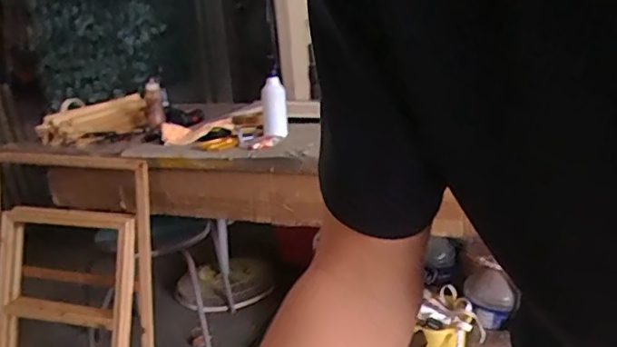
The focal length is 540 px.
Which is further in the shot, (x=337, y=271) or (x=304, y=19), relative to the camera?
(x=304, y=19)

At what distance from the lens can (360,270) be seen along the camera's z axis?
335 mm

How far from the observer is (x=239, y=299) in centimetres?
221.8

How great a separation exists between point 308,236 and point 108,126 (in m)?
1.060

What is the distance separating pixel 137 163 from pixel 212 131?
0.258 meters

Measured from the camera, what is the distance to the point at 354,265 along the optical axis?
13.18 inches

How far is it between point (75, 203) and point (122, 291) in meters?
0.374

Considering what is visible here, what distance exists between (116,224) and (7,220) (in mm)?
450

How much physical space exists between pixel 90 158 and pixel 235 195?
1.582ft

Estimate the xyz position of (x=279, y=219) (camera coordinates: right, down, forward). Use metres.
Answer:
(-0.082, 0.131, 1.546)

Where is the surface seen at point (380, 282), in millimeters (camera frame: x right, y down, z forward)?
(45, 68, 338)

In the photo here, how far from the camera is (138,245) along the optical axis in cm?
160.6

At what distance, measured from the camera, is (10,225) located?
176.7 cm

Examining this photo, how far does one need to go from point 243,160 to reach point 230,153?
0.069 meters

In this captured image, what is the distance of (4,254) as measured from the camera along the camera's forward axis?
1.775m

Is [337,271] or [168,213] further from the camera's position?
[168,213]

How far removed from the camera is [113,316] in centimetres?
154.9

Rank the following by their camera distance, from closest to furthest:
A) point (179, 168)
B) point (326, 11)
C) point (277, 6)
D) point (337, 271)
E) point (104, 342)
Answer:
point (326, 11) < point (337, 271) < point (179, 168) < point (104, 342) < point (277, 6)

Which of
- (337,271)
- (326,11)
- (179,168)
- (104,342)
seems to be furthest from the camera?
(104,342)

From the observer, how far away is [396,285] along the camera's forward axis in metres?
0.344

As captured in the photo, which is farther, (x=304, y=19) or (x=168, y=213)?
(x=304, y=19)

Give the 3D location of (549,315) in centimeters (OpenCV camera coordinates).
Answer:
(14.5, 8.5, 32.4)

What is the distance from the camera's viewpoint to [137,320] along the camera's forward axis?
168.2 cm
